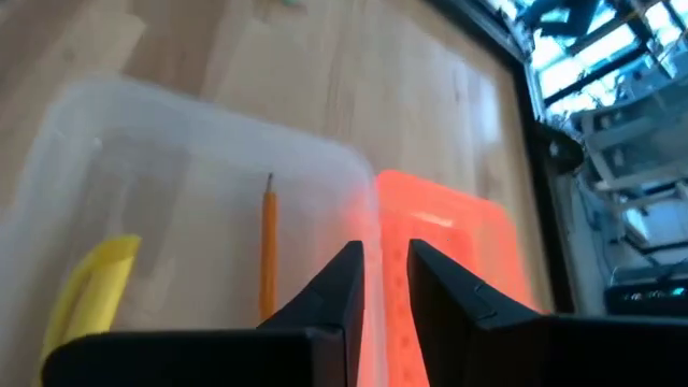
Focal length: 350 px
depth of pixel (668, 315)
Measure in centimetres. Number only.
203.2

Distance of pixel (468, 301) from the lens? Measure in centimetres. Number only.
6.5

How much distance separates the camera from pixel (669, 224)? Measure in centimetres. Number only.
272.0

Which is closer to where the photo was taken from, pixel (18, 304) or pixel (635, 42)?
pixel (18, 304)

